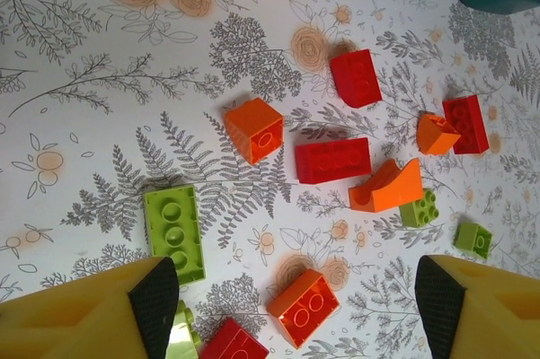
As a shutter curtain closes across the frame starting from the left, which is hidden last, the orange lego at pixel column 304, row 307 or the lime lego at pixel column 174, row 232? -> The orange lego.
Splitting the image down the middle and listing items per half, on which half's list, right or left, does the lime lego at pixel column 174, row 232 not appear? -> Right.
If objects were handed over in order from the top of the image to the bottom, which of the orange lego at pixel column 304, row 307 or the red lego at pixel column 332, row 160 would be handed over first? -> The red lego.
